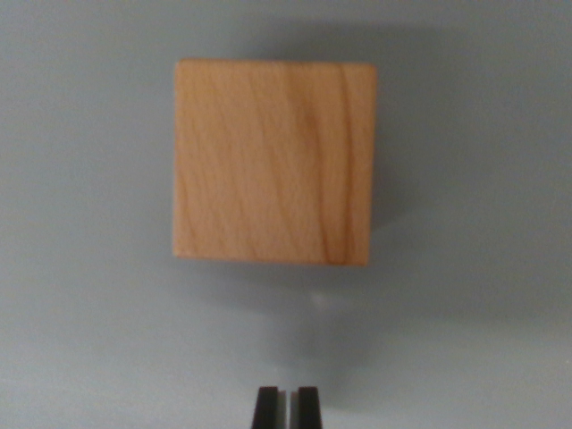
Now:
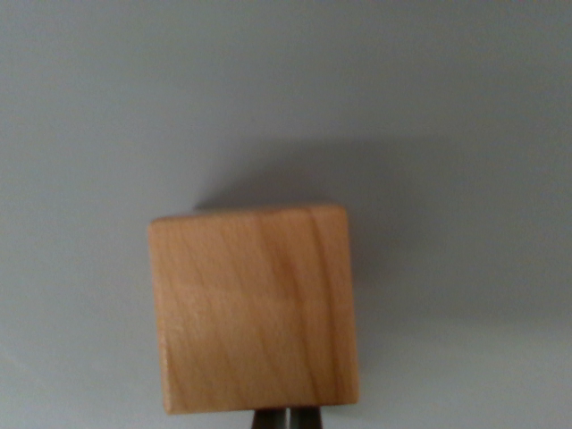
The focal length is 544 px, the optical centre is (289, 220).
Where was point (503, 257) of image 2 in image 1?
[518, 117]
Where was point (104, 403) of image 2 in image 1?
[116, 269]
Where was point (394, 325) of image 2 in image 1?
[407, 188]
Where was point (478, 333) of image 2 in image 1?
[492, 195]
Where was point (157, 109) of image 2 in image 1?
out of view
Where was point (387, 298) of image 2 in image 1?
[400, 160]
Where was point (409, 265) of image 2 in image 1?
[423, 126]
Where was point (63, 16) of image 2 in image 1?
out of view
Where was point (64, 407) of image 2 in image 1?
[76, 273]
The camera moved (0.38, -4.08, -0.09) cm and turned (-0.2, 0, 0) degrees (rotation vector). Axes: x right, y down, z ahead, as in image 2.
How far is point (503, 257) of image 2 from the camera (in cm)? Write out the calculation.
Match in image 1: (518, 117)
Lens distortion: small
Without the rotation = (518, 117) rotated by (0.2, 0, 0) degrees = (518, 115)
Shift in y = 115 - 257 = -142 px
Pixels from centre = 115 - 220 = -105 px
Depth = (focal length * move down - pixels from centre * move ahead) / shift = (544 * (-4.08) - (-105) * (-0.09)) / (-142) = (-2219.52 - 9.45) / (-142) = -2228.97 / (-142) = 15.7 cm
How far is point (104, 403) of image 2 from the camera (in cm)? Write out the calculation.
Match in image 1: (116, 269)
Lens distortion: small
Without the rotation = (116, 269) rotated by (0.2, 0, 0) degrees = (116, 267)
Shift in y = 267 - 403 = -136 px
Pixels from centre = 267 - 220 = 47 px
Depth = (focal length * move down - pixels from centre * move ahead) / shift = (544 * (-4.08) - 47 * (-0.09)) / (-136) = (-2219.52 - (-4.23)) / (-136) = -2215.29 / (-136) = 16.3 cm
